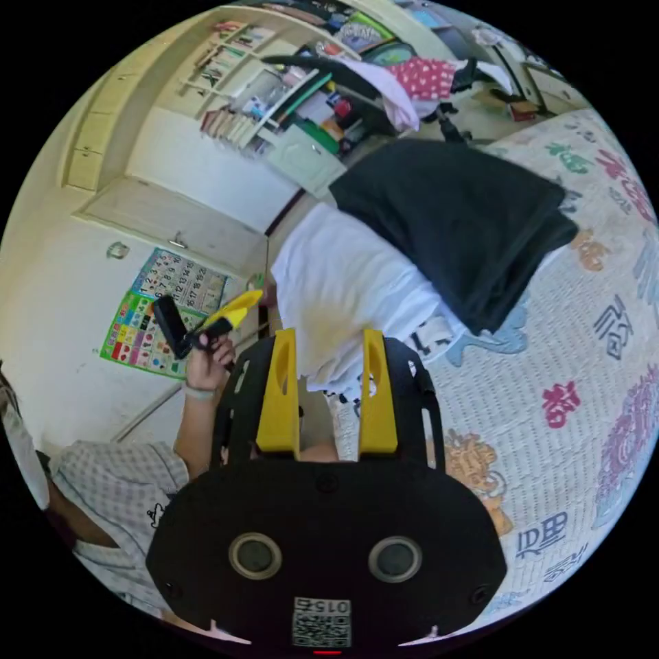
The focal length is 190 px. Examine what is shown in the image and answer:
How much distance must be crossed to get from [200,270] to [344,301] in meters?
1.796

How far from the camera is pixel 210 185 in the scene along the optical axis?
59.47 inches

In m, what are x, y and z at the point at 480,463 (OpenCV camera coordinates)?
(0.133, 0.114, 0.117)

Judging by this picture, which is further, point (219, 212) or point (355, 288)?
point (219, 212)

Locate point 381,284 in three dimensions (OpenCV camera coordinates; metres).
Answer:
(0.033, -0.034, 0.124)

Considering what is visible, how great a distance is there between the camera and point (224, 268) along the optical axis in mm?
1595

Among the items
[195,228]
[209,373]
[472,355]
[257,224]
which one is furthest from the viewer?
[257,224]

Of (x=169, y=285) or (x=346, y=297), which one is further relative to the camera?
(x=169, y=285)

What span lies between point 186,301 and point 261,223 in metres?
1.564

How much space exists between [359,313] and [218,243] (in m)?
2.193

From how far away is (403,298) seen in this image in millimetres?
125

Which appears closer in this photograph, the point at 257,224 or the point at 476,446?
the point at 476,446

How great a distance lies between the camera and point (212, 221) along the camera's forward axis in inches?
68.99

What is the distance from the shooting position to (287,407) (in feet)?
0.231

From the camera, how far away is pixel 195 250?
1436 mm

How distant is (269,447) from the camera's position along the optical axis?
2.28 inches

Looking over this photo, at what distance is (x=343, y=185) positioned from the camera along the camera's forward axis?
166 millimetres

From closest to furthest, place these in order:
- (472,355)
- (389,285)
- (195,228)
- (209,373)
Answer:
(389,285) < (472,355) < (209,373) < (195,228)

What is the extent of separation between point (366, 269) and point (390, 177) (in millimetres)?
93

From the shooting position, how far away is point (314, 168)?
1.316 m

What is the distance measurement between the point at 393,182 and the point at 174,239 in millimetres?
2021

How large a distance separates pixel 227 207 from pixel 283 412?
8.758 feet

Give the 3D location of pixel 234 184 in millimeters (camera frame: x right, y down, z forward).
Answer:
(-1082, -1672, 1604)
